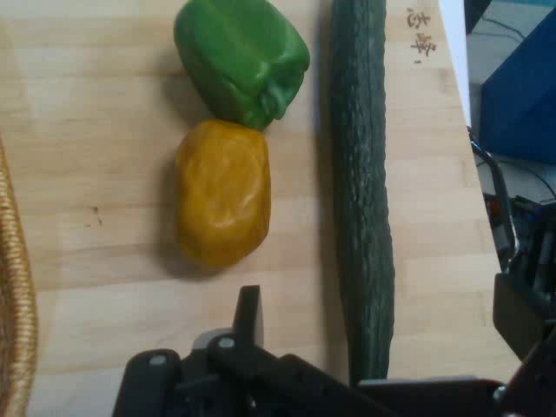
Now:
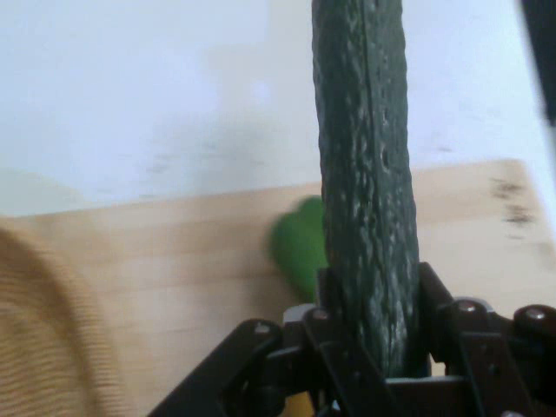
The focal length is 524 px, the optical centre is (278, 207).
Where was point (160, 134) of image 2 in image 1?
out of view
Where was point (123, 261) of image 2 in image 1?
[18, 48]
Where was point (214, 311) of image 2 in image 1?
[117, 105]
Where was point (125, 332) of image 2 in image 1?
[19, 117]
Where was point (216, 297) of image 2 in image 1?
[120, 92]
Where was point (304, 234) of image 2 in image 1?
[214, 16]
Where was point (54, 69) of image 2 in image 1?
out of view
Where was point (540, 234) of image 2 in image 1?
[440, 61]
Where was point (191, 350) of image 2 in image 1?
[91, 140]
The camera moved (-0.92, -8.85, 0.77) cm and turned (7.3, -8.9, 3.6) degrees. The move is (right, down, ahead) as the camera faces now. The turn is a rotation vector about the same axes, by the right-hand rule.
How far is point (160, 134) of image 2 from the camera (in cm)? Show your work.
Same point in image 1: out of view, so can't triangulate
Depth ≈ 42.2 cm
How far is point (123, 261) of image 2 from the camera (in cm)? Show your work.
Same point in image 1: (18, 48)
Lens distortion: small
Corrected for the turn = (18, 48) rotated by (-7.3, 8.9, -3.6) degrees = (112, 139)
Parallax in y = 139 − 261 = -122 px
Pixels from centre = 139 − 207 = -68 px
Depth = (focal length × move down − pixels from centre × move ahead) ÷ parallax = (524 × (-8.85) − (-68) × 0.77) ÷ (-122) = (-4637.4 − (-52.36)) ÷ (-122) = -4585.04 ÷ (-122) = 37.6 cm
